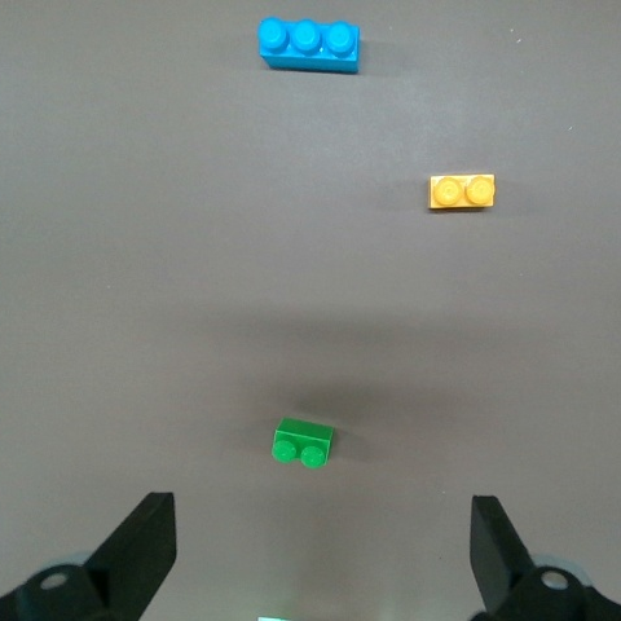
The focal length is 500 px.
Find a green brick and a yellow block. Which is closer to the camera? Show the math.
Green brick: pixel (303, 440), depth ~ 55.7 cm
Yellow block: pixel (452, 190), depth ~ 48.5 cm
Comparison: 48.5 < 55.7
Answer: yellow block
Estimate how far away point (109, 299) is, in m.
0.570
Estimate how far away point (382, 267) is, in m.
0.550
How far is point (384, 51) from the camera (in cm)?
50.5
